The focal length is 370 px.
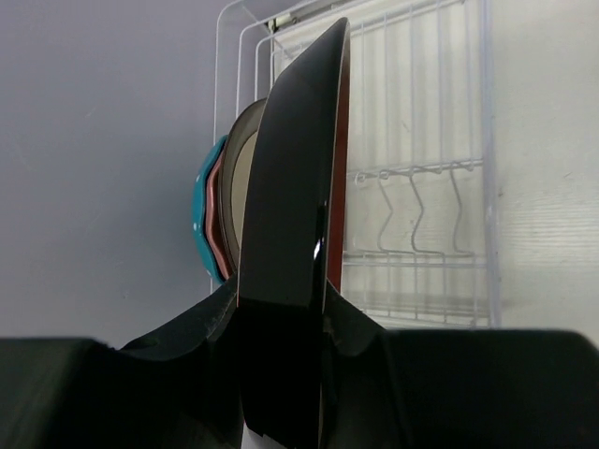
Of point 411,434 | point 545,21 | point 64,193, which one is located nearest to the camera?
point 411,434

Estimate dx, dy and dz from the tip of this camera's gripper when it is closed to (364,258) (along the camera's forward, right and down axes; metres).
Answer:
(0.308, 0.091, 0.018)

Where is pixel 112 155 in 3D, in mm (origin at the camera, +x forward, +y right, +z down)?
(373, -188, -77)

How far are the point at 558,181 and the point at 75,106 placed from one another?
0.472m

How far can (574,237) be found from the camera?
0.343 metres

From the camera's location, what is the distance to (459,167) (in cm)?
40.4

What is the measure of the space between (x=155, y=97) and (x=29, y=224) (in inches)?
7.76

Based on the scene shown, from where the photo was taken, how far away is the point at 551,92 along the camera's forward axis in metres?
0.361

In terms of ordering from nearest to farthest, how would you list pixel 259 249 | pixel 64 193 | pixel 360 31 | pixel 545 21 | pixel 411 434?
pixel 411 434
pixel 259 249
pixel 64 193
pixel 545 21
pixel 360 31

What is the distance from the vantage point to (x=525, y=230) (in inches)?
14.40

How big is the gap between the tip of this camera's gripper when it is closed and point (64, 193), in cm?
28.1

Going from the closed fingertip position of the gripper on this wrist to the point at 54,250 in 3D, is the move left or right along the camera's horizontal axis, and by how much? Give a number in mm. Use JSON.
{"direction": "left", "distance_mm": 210}

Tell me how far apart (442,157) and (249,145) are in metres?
0.224

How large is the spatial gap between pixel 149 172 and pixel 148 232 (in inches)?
2.64

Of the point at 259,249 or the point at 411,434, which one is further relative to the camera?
the point at 259,249

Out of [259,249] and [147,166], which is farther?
[147,166]

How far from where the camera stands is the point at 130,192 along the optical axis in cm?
38.8

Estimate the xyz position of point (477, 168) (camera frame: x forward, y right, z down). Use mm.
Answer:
(393, 197, -67)

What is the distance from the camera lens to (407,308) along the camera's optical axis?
0.424 meters

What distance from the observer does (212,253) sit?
340 millimetres

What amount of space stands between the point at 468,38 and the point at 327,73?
39.2 cm

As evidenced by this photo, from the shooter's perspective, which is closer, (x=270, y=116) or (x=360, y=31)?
(x=270, y=116)

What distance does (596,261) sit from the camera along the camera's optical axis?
33.3 cm

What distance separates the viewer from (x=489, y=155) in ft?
1.275

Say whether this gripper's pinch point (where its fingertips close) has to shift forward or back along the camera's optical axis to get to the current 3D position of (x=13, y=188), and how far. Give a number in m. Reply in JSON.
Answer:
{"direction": "forward", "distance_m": 0.151}

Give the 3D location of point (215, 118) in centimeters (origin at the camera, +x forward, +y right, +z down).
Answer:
(48.6, -10.7, -15.0)

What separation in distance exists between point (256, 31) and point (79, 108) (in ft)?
1.021
